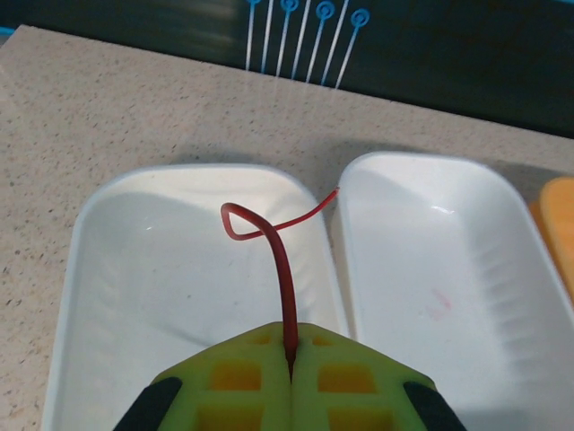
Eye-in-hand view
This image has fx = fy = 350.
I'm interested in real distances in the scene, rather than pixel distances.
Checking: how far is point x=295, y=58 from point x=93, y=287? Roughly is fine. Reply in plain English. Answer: Point x=295, y=58 and point x=93, y=287 sit about 0.32 meters from each other.
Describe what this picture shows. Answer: A yellow-green gripper holds a bent, thin red cable-like object above two white trays on a speckled countertop.
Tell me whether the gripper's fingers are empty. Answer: No, they're holding something.
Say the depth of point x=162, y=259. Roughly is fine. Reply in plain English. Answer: Relative to the camera, point x=162, y=259 sits at a depth of 0.28 meters.
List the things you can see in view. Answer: A yellow-green gripper, a thin red cable-like object, two white trays, a speckled countertop, a row of thin white sticks with blue round ends, and part of an orange object.
